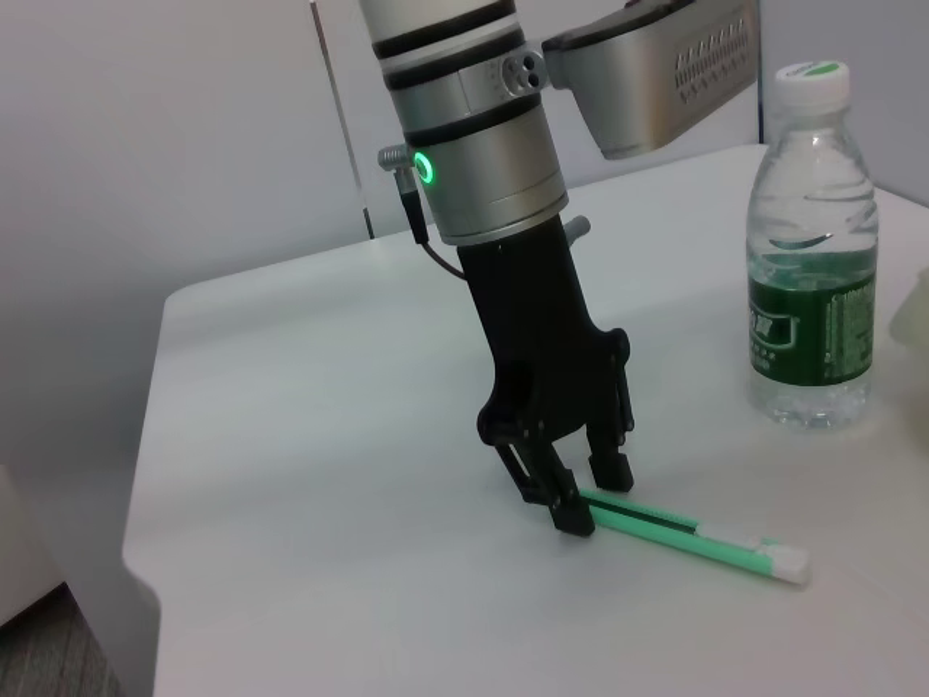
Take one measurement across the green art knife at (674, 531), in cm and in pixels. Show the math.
Physical size ≈ 10.1 cm
Edges: (589, 507), (807, 570)
Size in the image = √((807 - 589)² + (570 - 507)²) = 227 px
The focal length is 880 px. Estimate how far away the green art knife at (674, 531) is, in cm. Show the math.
Distance from the camera = focal length × physical size / size in the image = 880 × 10.1 / 227 = 39.2 cm
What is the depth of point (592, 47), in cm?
30.5
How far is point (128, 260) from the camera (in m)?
0.81
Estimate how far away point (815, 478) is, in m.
0.43
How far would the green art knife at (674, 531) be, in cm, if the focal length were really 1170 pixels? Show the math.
Distance from the camera = focal length × physical size / size in the image = 1170 × 10.1 / 227 = 52.1 cm
